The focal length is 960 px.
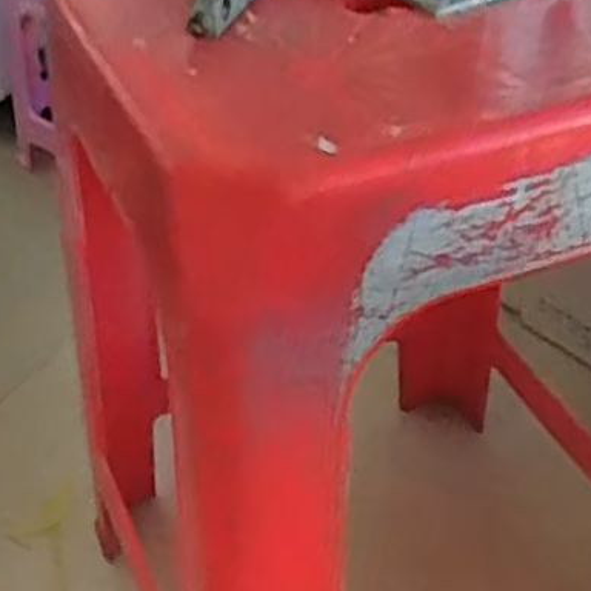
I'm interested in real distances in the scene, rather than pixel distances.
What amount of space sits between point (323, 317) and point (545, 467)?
1.613 ft

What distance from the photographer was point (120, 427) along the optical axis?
0.57 meters

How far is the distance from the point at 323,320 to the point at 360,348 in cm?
2.2

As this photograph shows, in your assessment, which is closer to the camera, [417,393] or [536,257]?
[536,257]

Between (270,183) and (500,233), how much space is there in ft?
0.28

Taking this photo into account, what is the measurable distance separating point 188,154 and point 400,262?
7.8cm

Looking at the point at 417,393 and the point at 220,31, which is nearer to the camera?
the point at 220,31

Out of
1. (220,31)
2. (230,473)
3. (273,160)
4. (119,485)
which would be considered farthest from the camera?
(119,485)

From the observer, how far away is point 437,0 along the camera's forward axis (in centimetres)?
39.3

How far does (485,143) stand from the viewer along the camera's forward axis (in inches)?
12.42

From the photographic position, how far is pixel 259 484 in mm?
349

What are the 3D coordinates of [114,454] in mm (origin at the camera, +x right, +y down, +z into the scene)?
(-114, 100, 595)

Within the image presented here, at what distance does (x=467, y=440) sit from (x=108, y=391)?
12.90 inches

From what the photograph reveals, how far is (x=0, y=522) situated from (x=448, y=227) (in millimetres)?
769

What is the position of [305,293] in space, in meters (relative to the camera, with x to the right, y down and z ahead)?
(0.003, -0.001, 0.311)

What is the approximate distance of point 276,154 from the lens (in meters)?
0.31

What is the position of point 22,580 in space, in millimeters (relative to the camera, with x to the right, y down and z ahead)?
(-202, 211, 691)

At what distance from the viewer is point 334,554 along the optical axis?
382 mm

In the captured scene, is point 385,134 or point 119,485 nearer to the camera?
point 385,134

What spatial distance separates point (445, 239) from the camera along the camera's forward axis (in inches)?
12.76

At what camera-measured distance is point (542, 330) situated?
2.744ft

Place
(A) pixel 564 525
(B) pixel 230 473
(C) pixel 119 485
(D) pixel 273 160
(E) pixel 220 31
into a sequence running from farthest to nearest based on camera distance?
(A) pixel 564 525 > (C) pixel 119 485 > (E) pixel 220 31 > (B) pixel 230 473 > (D) pixel 273 160

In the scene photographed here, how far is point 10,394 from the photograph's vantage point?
3.074 ft
